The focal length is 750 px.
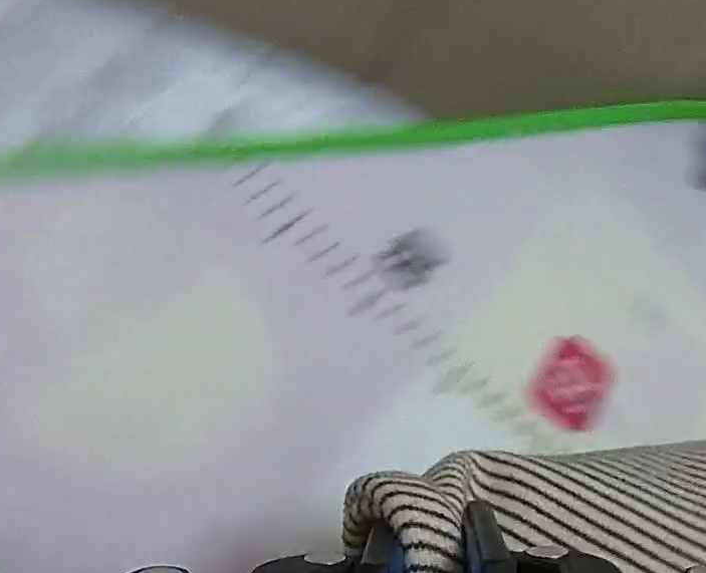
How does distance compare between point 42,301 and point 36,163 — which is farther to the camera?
point 36,163

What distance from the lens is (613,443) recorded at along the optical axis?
12.50 inches

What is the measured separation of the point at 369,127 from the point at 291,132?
4.5 centimetres

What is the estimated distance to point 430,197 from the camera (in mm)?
371

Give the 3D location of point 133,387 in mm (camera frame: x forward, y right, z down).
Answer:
(242, -74, 33)

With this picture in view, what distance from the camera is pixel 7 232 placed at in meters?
0.257

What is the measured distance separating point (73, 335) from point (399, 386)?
0.126 metres

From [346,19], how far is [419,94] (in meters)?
0.067

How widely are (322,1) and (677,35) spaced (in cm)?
21.9

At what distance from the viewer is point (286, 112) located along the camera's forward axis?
0.359 metres

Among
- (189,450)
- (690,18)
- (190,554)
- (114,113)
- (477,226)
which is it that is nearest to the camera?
(190,554)

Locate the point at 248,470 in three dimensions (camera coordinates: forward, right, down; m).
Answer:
(0.242, -0.035, 0.060)

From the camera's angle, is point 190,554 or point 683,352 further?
point 683,352

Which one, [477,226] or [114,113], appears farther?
[477,226]

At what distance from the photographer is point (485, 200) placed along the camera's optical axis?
385 millimetres

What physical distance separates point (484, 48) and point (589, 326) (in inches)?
7.45

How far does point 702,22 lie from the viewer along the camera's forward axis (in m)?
0.412

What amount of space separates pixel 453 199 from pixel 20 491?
0.251 metres

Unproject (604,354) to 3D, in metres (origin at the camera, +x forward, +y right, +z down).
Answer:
(0.354, 0.123, 0.033)

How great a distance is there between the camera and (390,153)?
1.229ft

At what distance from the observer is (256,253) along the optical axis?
0.996 ft

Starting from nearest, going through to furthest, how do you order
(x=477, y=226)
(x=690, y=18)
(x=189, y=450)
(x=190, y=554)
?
(x=190, y=554) < (x=189, y=450) < (x=477, y=226) < (x=690, y=18)

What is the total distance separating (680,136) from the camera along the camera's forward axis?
43.8 centimetres
